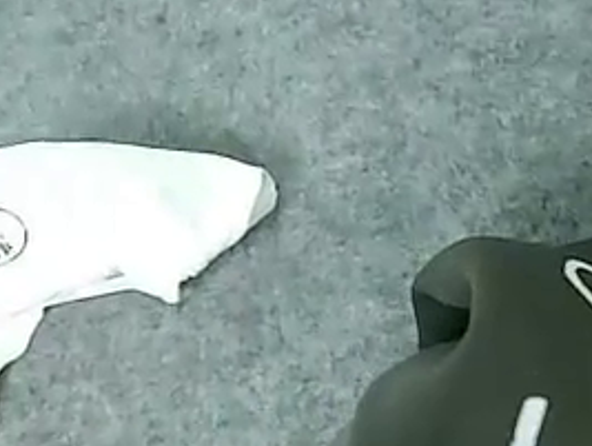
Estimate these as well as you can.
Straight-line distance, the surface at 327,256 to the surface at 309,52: 7.0 cm.
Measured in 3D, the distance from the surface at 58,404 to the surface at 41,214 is 6.7 cm.
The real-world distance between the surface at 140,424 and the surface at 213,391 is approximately 2.7 cm.
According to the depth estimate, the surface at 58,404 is 33.8 cm from the camera.
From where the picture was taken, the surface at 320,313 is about 31.7 cm away.
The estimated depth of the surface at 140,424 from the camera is 32.6 cm.
